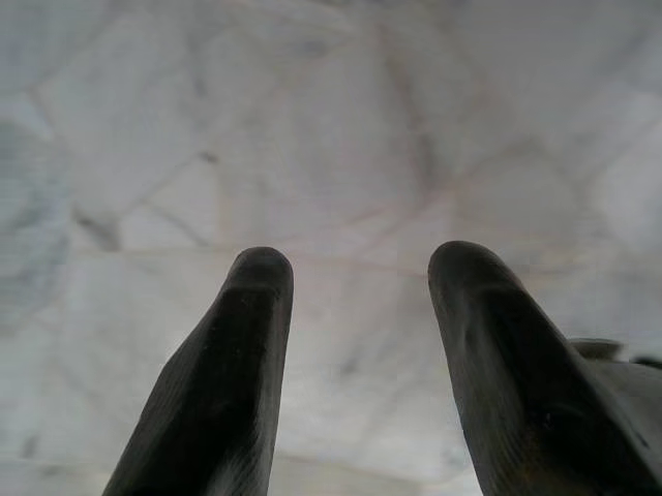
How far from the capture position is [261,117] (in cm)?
76.8

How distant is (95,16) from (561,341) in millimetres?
1018

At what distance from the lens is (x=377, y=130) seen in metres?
0.739

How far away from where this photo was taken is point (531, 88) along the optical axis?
771 mm

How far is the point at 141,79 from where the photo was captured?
0.802 m

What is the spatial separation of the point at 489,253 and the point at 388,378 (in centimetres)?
57.1

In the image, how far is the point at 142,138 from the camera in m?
0.797

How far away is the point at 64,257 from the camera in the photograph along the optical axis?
0.809m

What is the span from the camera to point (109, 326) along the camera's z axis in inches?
31.19

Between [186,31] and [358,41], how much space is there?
12.87 inches

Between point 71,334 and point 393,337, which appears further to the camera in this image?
point 71,334

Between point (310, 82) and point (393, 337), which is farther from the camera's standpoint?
point (310, 82)

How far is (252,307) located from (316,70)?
2.518 feet

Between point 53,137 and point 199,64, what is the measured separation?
0.324 m

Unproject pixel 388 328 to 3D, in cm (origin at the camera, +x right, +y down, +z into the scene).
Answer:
(8.3, 12.4, 63.6)

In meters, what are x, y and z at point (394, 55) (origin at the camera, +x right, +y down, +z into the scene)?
(0.111, -0.346, 0.760)

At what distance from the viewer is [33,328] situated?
815 mm

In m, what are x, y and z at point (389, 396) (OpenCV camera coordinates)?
(0.084, 0.225, 0.630)

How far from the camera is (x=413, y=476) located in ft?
2.029

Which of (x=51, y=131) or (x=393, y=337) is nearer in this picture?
(x=393, y=337)

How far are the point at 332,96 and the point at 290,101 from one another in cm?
7.7
